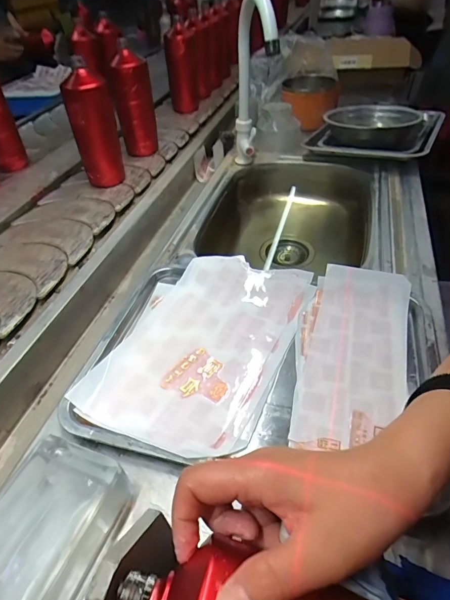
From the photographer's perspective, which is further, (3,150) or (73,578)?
(3,150)

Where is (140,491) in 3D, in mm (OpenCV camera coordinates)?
(-79, 178, 355)

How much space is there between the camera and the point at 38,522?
0.295 metres

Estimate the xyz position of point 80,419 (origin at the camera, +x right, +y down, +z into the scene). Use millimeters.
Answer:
(-152, 126, 400)

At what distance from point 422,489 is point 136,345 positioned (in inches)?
13.83

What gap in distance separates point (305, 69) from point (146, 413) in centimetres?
92.0

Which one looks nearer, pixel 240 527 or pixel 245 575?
pixel 245 575

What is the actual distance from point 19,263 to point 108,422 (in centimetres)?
33.1

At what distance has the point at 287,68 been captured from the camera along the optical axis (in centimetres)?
94.7

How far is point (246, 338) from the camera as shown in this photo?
478 mm

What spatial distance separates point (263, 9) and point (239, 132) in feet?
0.801

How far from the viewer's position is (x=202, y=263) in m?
0.569

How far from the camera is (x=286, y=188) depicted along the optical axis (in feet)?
2.968

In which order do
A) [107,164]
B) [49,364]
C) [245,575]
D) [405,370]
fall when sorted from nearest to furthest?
1. [245,575]
2. [405,370]
3. [49,364]
4. [107,164]

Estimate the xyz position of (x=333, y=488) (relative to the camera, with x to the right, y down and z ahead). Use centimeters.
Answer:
(5.6, 9.6, 19.5)

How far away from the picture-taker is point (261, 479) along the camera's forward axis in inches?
7.95

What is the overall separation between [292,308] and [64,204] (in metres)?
0.473

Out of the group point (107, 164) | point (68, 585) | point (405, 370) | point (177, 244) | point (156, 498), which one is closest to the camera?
point (68, 585)

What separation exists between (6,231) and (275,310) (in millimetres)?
477

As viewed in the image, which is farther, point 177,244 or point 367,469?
point 177,244

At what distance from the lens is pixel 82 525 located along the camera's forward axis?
0.296 meters

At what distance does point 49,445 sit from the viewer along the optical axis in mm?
344

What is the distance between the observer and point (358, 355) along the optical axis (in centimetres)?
44.6
